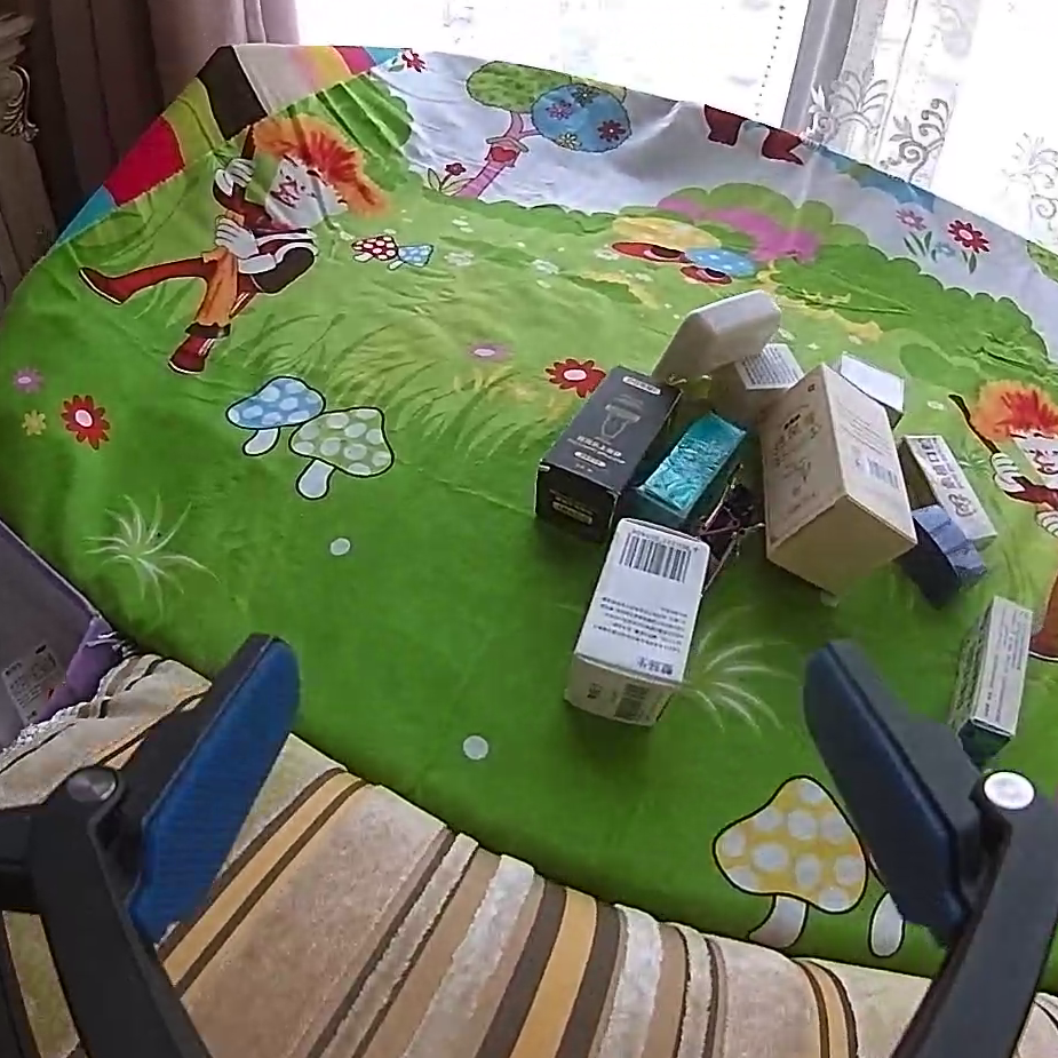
(1) The white barcode carton at (641, 622) less wide than 0.6 inches?
(A) No
(B) Yes
Solution: (A) No
(2) I'd like to know the distance between the tan carton at (841, 479) and the black carton at (606, 456).
(A) 7.4 inches
(B) 24.7 inches
(C) 4.1 inches
(D) 13.6 inches
Solution: (C) 4.1 inches
(3) What's the physical length of the white barcode carton at (641, 622)?
(A) 3.2 inches
(B) 6.6 inches
Solution: (A) 3.2 inches
(4) Measure the straight-line distance from the white barcode carton at (641, 622) to the green cartoon tablecloth at (429, 422).
(A) 6.8 inches
(B) 14.7 inches
(C) 3.1 inches
Solution: (A) 6.8 inches
(5) Which has more distance from the camera: the tan carton at (841, 479) or the striped cushion at (486, 971)?
(A) the striped cushion
(B) the tan carton
Solution: (B) the tan carton
